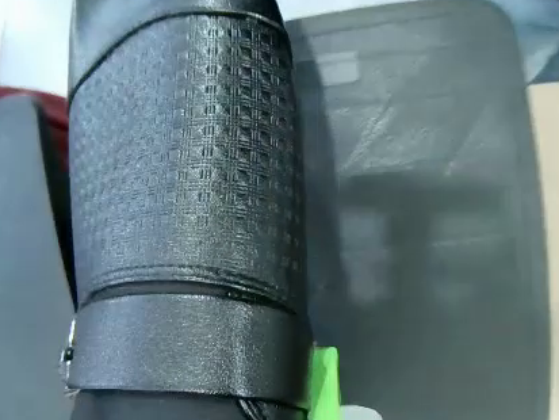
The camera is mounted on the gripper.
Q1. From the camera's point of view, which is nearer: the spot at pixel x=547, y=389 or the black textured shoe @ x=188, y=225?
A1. the black textured shoe @ x=188, y=225

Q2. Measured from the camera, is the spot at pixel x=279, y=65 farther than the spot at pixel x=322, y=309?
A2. no

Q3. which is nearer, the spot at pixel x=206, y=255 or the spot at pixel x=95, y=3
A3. the spot at pixel x=206, y=255

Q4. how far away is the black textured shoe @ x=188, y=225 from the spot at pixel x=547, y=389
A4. around 0.194m

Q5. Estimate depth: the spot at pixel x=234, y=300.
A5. around 0.107m

